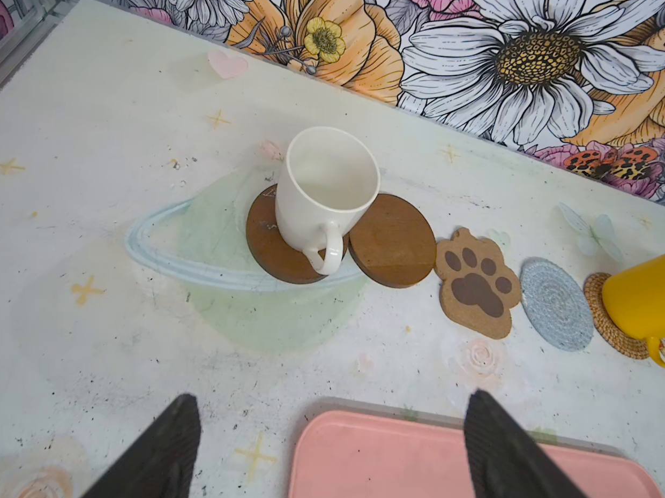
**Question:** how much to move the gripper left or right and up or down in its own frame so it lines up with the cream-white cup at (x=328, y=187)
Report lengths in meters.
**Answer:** The in-plane displacement from the gripper axis to the cream-white cup at (x=328, y=187) amounts to 0.003 meters to the left and 0.053 meters down.

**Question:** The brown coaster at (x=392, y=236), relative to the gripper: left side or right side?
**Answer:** For the brown coaster at (x=392, y=236), it's right.

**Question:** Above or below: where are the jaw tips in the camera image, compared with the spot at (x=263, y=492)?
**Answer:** In the camera image, the jaw tips are above the spot at (x=263, y=492).

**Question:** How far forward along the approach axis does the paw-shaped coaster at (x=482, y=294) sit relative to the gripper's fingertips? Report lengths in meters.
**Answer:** 0.271 meters along the approach axis.

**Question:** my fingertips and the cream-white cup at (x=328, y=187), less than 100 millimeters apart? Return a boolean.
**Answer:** False

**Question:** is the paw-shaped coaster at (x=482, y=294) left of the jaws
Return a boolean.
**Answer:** False

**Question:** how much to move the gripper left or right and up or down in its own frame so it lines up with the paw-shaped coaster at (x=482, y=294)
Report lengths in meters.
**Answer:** Move the gripper 0.175 meters to the right and 0.183 meters down.

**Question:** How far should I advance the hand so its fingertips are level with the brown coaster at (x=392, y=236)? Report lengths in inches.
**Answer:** Around 11.6 inches to go.

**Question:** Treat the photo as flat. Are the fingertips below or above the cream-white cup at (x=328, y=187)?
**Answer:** The fingertips appear below the cream-white cup at (x=328, y=187) in the photo.

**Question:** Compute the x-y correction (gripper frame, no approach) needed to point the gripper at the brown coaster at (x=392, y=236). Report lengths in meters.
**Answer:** The in-plane displacement from the gripper axis to the brown coaster at (x=392, y=236) amounts to 0.070 meters to the right and 0.123 meters down.

